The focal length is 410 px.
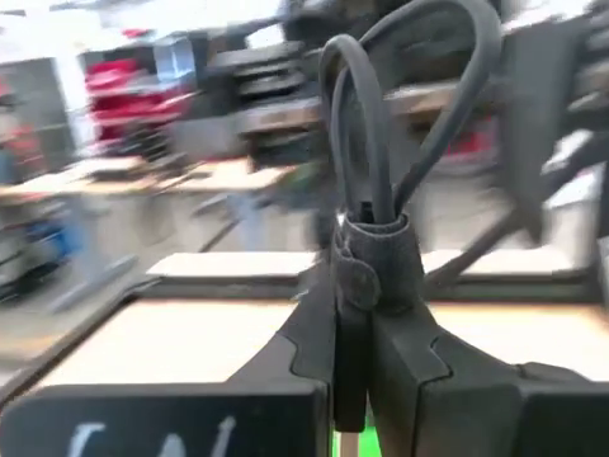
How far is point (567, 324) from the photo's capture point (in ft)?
1.741

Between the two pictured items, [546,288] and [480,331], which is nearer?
[480,331]

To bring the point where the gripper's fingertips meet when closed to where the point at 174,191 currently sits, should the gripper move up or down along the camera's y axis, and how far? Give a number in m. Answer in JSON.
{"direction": "up", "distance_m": 0.194}

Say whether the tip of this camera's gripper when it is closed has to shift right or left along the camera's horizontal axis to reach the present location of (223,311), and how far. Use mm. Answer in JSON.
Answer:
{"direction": "left", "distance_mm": 140}

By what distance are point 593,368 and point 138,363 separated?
55.3 cm

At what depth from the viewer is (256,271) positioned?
0.748 meters

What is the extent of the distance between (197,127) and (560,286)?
206.8 cm

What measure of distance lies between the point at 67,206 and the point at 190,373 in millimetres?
2617

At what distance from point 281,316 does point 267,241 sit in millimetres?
1714

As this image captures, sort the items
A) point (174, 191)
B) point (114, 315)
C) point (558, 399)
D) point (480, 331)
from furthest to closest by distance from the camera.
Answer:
point (174, 191)
point (114, 315)
point (480, 331)
point (558, 399)

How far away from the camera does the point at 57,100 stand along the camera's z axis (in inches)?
130.77

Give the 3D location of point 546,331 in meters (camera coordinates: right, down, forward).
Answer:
(0.313, 0.134, 0.521)

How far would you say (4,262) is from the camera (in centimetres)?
262.9

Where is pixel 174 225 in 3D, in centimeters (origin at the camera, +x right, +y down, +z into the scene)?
(-105.9, -2.5, 336.7)

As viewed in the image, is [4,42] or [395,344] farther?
[4,42]

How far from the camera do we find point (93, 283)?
9.138 feet

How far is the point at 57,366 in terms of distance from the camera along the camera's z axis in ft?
1.828

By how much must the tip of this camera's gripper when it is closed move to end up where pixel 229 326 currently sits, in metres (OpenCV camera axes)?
(-0.124, 0.126, 0.502)

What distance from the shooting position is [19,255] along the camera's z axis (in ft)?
8.976

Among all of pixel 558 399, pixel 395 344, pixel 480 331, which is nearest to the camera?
pixel 558 399

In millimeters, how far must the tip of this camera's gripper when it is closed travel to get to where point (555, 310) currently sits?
572

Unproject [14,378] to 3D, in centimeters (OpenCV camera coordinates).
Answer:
(-36.1, 18.8, 51.1)

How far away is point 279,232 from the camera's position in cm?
229.5

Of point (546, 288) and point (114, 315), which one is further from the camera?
point (114, 315)

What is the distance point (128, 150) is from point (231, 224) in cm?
118.3

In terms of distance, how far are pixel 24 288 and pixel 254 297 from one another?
2762mm

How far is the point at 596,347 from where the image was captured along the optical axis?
1.583 ft
